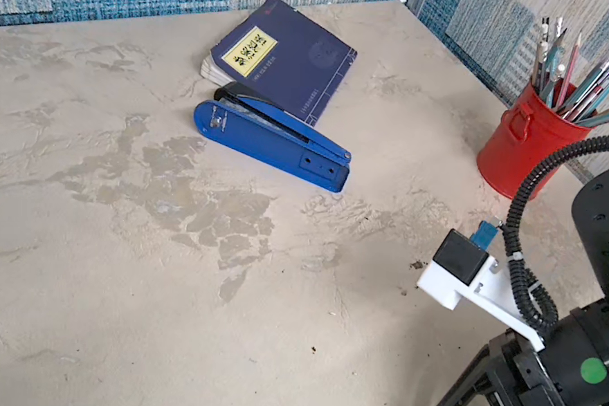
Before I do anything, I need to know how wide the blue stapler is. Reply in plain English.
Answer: About 53 mm.
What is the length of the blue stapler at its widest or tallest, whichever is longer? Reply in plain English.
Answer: Roughly 147 mm at its longest.
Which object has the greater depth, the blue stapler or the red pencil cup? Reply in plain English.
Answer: I'd go with the red pencil cup.
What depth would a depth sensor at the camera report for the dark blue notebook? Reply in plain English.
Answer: Roughly 555 mm.
